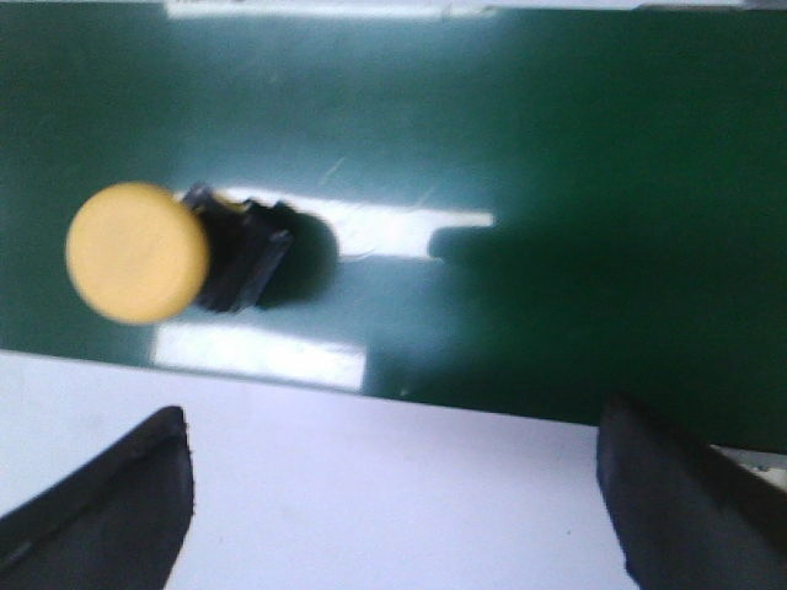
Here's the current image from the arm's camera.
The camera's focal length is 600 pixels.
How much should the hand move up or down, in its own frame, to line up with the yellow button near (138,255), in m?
up: 0.017 m
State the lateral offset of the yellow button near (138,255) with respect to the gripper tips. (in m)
left: 0.075 m
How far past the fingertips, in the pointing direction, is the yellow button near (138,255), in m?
about 0.065 m
